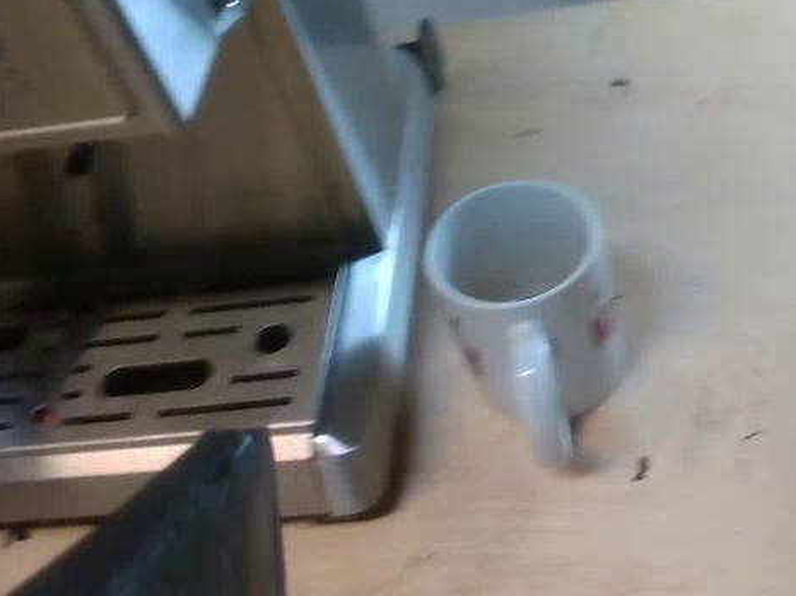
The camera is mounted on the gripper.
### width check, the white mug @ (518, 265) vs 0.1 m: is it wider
no

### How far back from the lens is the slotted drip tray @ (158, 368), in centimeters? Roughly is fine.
52

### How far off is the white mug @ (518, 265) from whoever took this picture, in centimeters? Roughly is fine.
53

